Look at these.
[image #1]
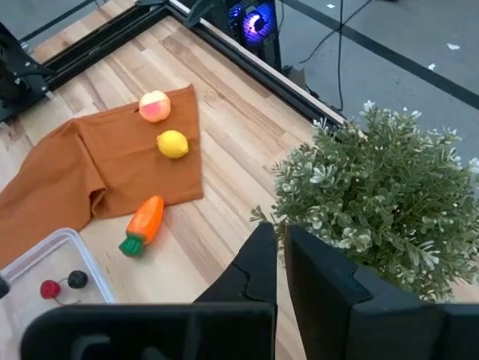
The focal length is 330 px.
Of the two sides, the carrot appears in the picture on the left.
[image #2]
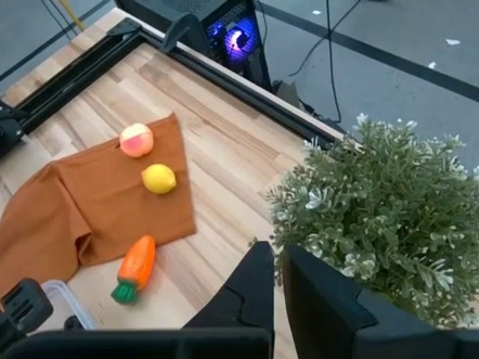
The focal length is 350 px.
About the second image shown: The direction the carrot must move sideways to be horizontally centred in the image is right.
